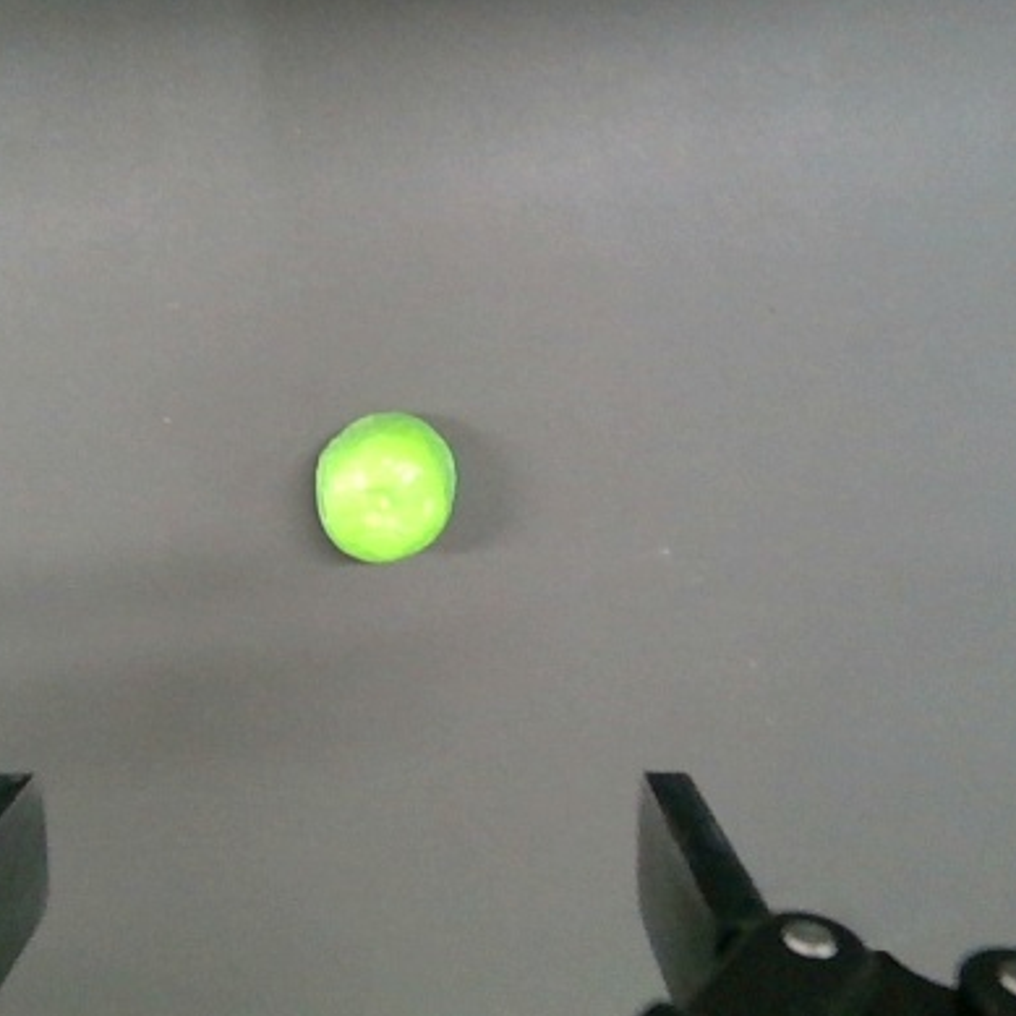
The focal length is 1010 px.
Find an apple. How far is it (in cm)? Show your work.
Location: (382, 489)
Edge pixels: (385, 413), (385, 562)
Apparent span = 562 - 413 = 149 px
Real span ≈ 7.6 cm
Distance from the camera = focal length × real span / apparent span = 1010 × 7.6 / 149 = 51.5 cm
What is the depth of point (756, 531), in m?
0.571
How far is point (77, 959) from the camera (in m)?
0.628
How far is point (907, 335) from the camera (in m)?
0.550
